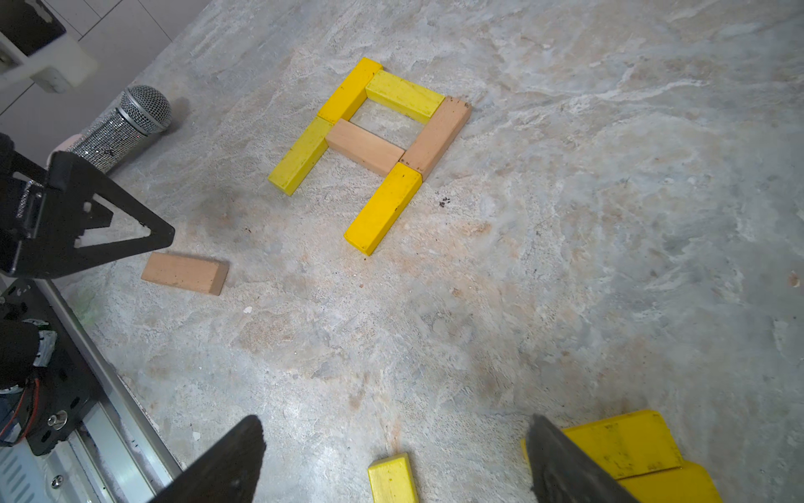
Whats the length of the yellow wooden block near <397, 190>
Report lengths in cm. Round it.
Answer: around 9cm
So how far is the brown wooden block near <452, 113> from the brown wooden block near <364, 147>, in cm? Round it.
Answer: around 10cm
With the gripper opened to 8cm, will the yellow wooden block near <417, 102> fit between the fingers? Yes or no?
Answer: yes
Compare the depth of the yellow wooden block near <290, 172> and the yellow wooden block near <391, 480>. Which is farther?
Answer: the yellow wooden block near <290, 172>
